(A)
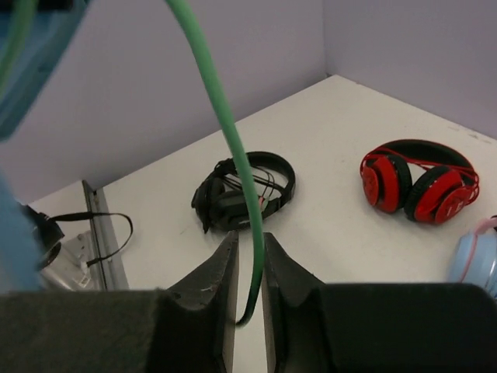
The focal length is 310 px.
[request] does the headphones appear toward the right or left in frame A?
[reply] right
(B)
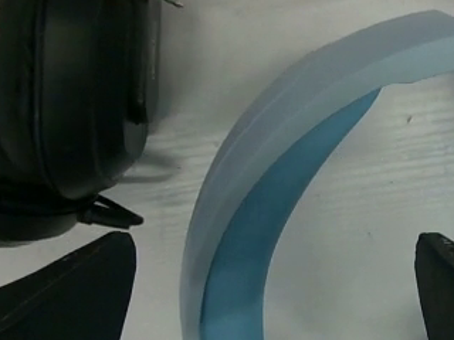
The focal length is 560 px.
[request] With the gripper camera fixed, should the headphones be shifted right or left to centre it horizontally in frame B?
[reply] right
